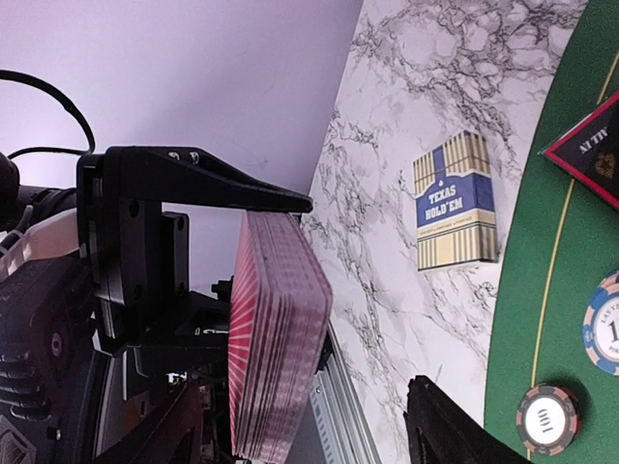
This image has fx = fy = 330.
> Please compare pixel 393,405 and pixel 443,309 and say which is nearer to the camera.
Pixel 443,309.
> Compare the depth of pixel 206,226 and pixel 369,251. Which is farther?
Pixel 206,226.
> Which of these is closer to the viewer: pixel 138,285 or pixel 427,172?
Pixel 138,285.
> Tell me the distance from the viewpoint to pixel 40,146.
0.469 metres.
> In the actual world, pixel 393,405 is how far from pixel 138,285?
0.248 metres.
